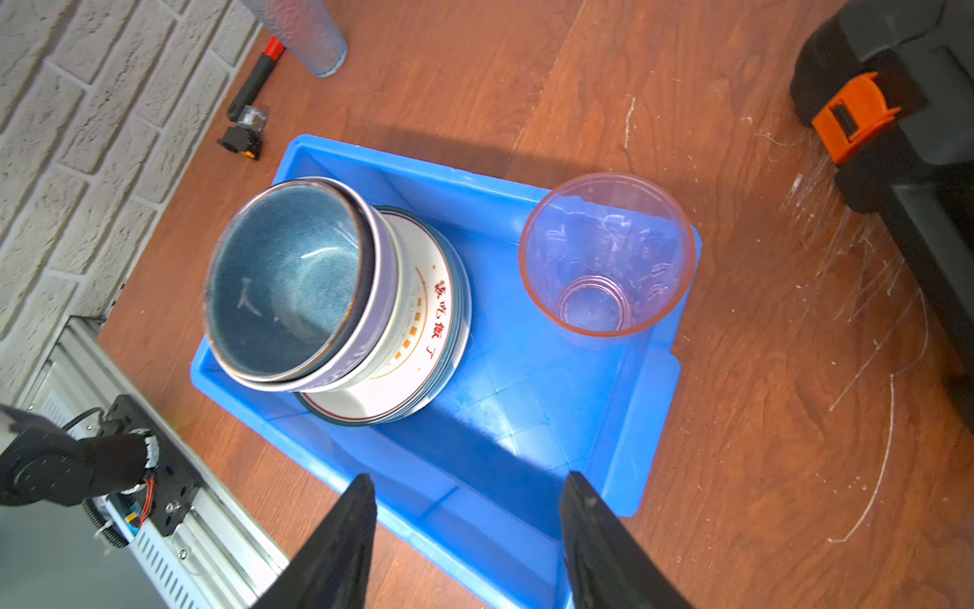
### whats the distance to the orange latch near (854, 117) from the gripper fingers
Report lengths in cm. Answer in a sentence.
The orange latch near (854, 117) sits 34.3 cm from the gripper's fingertips.

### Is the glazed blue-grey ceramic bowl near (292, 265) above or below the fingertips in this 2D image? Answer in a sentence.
The glazed blue-grey ceramic bowl near (292, 265) appears above the fingertips in the 2D image.

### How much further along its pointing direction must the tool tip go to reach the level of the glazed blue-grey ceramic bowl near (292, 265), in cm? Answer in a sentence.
Along the tool axis, the glazed blue-grey ceramic bowl near (292, 265) sits beyond the tool tip by 22.8 cm.

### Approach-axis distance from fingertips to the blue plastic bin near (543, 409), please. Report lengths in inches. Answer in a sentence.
In the gripper's forward direction, the gap from the tips to the blue plastic bin near (543, 409) measures 6.4 in.

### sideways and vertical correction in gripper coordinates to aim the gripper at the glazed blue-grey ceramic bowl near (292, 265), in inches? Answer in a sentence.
In gripper coordinates, pointing the fingers straight at the glazed blue-grey ceramic bowl near (292, 265) calls for a shift of 6.1 in left and 1.1 in down.

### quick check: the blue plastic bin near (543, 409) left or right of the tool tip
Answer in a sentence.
With the gripper as reference, the blue plastic bin near (543, 409) sits to the right.

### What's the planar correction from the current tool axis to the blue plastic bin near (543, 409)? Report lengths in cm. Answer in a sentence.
In the gripper's own frame, pointing the fingers straight at the blue plastic bin near (543, 409) calls for a shift of 6.9 cm right and 12.9 cm down.

